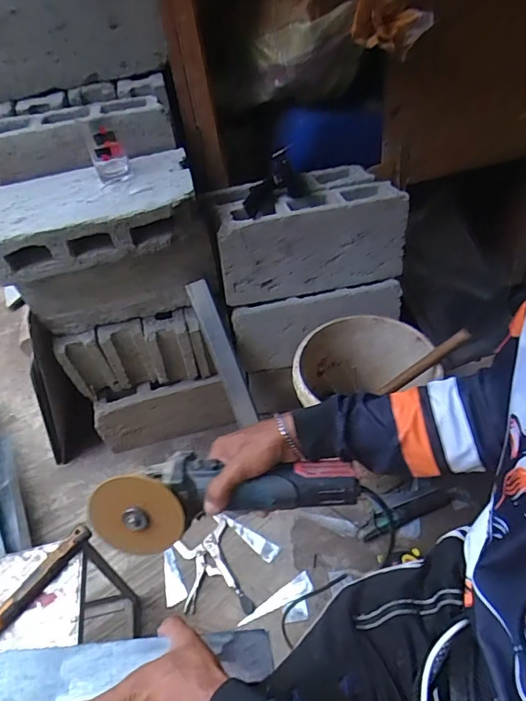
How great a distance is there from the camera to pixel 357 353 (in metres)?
1.133

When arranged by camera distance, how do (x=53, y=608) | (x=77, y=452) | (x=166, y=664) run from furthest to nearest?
(x=77, y=452) → (x=53, y=608) → (x=166, y=664)

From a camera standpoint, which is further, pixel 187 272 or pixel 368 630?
pixel 187 272

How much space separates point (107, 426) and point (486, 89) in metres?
1.245

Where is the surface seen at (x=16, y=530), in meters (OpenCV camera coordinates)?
(-0.566, 0.415, 1.070)

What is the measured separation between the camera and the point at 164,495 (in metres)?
0.499

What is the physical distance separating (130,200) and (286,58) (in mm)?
455

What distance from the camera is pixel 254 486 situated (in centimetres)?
50.9

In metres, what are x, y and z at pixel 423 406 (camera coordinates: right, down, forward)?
(0.166, 0.058, 0.480)

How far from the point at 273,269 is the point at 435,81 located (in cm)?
57.1

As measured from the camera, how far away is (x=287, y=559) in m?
1.036

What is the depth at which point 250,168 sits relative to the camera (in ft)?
4.901

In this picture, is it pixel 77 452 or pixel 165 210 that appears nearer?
pixel 165 210

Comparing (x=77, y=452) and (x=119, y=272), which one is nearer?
(x=119, y=272)

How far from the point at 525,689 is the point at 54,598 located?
681 millimetres

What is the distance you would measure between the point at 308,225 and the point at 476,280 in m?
0.842

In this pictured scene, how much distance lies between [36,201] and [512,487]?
90.8 cm

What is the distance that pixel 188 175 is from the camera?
874 millimetres

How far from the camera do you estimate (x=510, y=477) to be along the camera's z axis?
320 mm

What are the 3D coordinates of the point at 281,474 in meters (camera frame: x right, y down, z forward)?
(0.021, 0.137, 0.514)

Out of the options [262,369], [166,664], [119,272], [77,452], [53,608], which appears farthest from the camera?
[77,452]

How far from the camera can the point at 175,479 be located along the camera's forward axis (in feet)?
1.661

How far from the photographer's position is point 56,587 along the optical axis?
2.449ft
